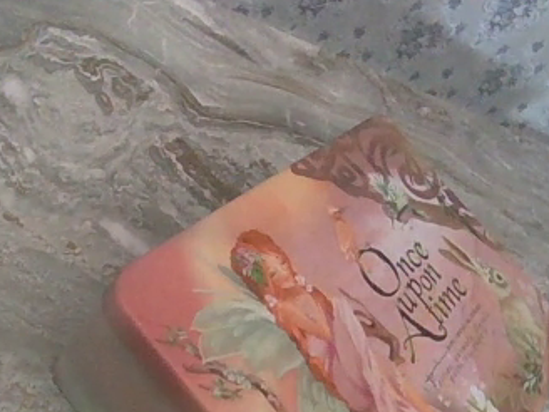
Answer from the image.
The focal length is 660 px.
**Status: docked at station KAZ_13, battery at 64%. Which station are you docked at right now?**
Station KAZ_13.

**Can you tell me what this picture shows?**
It shows a pink box decorated with a red-haired fairy and the words "Once upon a time", sitting on a marbled surface with a pale floral-patterned material behind it.

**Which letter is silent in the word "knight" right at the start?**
The silent letter at the start of "knight" is K.

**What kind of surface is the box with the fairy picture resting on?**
The box is resting on a grey-brown surface with a marble-like pattern.

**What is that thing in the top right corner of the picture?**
It looks like a pale cloth with a small floral print.

**What's the distance from my viewpoint to the pink tin seen at (337,391)?**
27.2 centimeters.

**Depth of point (231,77) from the viewer?**
50.5 centimeters.

